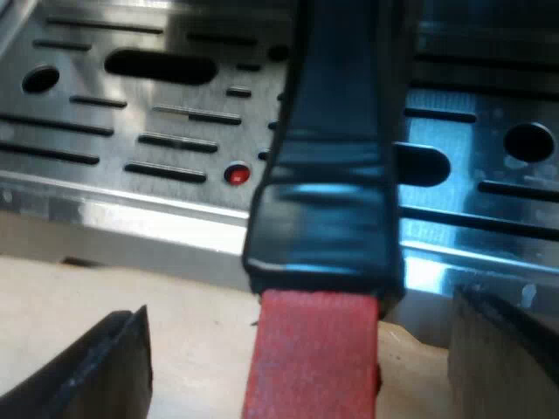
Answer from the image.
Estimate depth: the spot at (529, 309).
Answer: Roughly 183 millimeters from the viewpoint.
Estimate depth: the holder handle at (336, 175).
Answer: Roughly 94 millimeters from the viewpoint.
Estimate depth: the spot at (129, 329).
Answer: Roughly 102 millimeters from the viewpoint.
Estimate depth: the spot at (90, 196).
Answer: Roughly 222 millimeters from the viewpoint.
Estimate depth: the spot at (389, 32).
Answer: Roughly 114 millimeters from the viewpoint.
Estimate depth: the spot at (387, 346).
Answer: Roughly 234 millimeters from the viewpoint.
